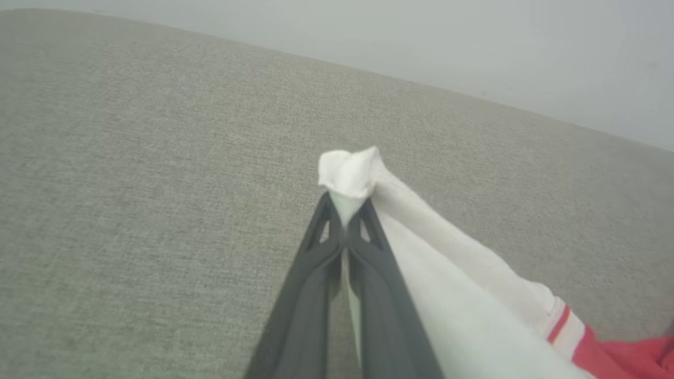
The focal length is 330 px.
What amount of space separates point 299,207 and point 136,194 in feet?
0.275

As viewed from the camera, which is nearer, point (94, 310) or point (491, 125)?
point (94, 310)

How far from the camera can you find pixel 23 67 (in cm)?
24.1

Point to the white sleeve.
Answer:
[352, 173]

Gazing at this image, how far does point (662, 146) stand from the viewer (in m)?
0.625

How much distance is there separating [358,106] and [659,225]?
27.8 centimetres

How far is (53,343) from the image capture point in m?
0.124

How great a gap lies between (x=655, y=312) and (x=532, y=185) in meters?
0.112

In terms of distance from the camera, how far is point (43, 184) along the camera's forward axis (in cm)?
16.9

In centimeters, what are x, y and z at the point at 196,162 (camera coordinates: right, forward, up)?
(-8.3, 19.9, 1.6)

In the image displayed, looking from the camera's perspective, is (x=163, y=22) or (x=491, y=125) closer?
(x=491, y=125)

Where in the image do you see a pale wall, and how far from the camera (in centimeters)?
(465, 12), 47.9 centimeters

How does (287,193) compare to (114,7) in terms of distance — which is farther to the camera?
(114,7)

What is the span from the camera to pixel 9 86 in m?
0.221

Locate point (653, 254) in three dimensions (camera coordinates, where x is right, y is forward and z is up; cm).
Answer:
(23.4, 22.5, -4.9)

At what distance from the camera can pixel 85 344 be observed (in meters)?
0.126

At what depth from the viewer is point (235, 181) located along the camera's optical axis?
19.4 cm

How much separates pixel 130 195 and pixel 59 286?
0.171 ft

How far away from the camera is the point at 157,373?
124 millimetres
